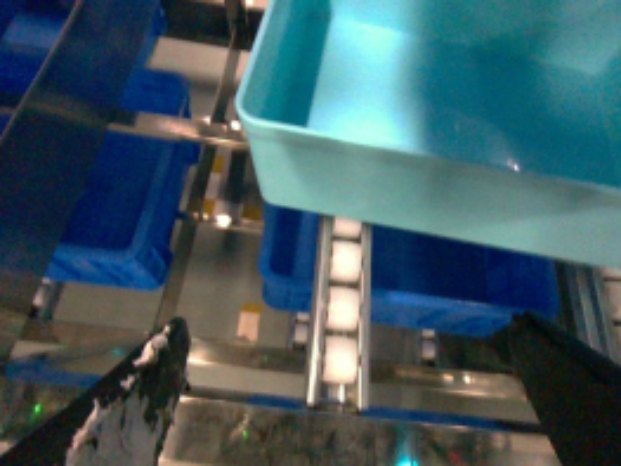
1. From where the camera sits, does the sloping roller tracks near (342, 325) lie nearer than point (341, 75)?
yes
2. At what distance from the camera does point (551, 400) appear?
around 3.4 in
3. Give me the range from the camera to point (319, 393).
around 9.9 in
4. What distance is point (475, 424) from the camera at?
around 10.0 in
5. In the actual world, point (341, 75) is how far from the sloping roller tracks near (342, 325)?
around 8.9 in
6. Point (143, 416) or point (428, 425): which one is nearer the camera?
point (143, 416)
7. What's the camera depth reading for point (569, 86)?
around 15.0 in
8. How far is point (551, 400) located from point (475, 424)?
around 7.7 in
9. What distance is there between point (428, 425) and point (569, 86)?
around 13.8 in
